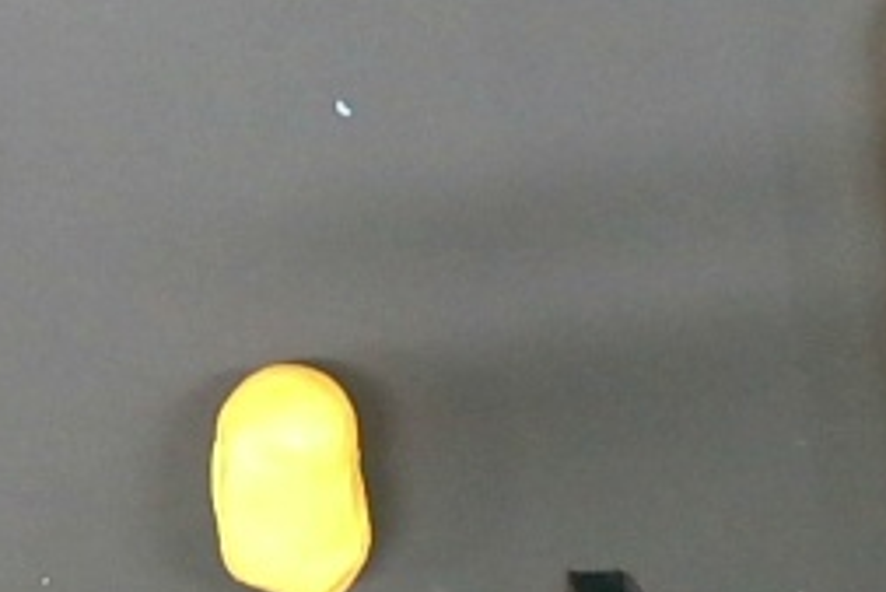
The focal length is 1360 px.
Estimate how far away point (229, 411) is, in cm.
50.8
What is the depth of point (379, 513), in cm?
54.3
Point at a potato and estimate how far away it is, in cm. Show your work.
Pixel: (285, 485)
Edges: (210, 497), (367, 477)
Apparent size = sqrt((367 - 210)**2 + (497 - 477)**2) = 158 px
Physical size ~ 5.8 cm
Distance = focal length * physical size / apparent size = 1360 * 5.8 / 158 = 49.9 cm
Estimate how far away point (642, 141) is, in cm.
52.3
